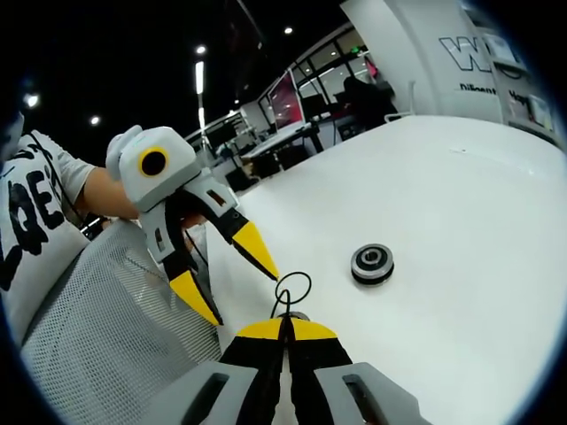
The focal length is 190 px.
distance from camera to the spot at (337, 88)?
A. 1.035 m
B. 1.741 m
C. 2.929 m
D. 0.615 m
C
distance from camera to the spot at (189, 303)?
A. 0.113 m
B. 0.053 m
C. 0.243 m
A
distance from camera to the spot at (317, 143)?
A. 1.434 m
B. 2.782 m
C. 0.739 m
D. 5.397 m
C
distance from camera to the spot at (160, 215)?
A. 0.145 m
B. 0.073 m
A
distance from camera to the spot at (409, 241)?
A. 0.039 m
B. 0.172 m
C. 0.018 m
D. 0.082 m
B
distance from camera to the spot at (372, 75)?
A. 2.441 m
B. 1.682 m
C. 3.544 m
B
